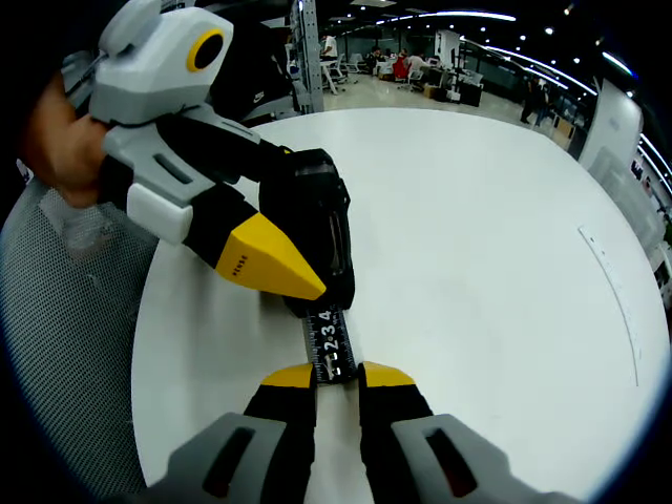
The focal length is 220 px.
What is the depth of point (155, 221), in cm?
6.8
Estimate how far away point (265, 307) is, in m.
0.151
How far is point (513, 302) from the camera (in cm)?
13.8
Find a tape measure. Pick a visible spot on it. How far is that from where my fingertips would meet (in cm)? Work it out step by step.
Where the fingertips would meet: pixel (346, 362), depth ≈ 12.5 cm
Tape measure: pixel (330, 351), depth ≈ 11.9 cm
Forward = object depth - fingertip depth = 11.9 - 12.5 = -0.6 cm
Right of the fingertips ≈ -1.0 cm
Down from the fingertips ≈ -1.0 cm
Total distance = √(forward² + right² + down²) = √((-0.6)² + (-1.0)² + (-1.0)²) = 1.5 cm
